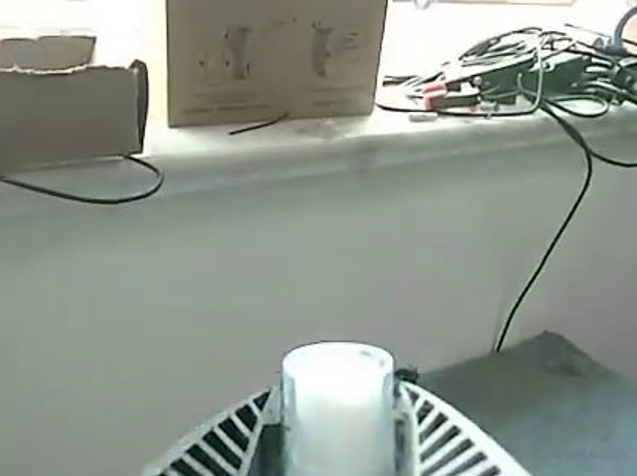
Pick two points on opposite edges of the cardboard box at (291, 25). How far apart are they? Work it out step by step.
True span ≈ 18.1 cm
Edge pixels: (151, 25), (382, 25)
Span in pixels = 382 - 151 = 231 px
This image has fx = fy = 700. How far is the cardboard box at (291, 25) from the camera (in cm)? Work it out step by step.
Depth = focal length · true span / span in pixels = 700 · 18.1 / 231 = 54.8 cm
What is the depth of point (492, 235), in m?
0.69
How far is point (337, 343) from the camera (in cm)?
62.6
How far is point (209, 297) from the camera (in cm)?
53.1
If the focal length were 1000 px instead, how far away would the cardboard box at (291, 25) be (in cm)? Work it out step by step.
Depth = focal length · true span / span in pixels = 1000 · 18.1 / 231 = 78.4 cm
